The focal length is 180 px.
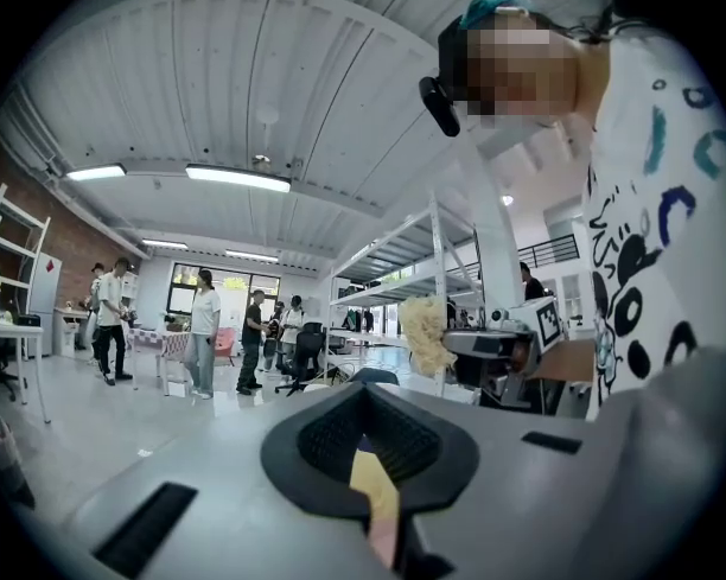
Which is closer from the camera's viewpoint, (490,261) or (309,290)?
(490,261)

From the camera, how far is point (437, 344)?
0.196 m

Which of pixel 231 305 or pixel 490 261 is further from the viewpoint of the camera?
pixel 231 305

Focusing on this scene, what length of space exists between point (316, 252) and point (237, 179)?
8.993ft

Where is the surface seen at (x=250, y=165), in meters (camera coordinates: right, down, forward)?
(-1.396, -1.577, 1.773)

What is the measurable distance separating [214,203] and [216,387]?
304.8 centimetres

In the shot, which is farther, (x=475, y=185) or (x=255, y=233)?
(x=255, y=233)

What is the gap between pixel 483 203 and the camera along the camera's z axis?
118.5cm

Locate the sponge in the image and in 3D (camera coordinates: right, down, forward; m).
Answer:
(424,335), at (0.068, 0.050, 0.191)

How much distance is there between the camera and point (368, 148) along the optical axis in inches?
66.14

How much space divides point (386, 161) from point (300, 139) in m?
0.986

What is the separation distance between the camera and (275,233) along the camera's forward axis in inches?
139.94

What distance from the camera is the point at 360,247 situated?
3.627 meters

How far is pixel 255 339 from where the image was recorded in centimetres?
249.9

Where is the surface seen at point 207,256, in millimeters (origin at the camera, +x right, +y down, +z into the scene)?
(-4633, -1017, 4299)

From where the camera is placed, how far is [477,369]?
230mm

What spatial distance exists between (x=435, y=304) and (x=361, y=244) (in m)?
3.501

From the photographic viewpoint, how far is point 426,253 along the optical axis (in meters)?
1.862
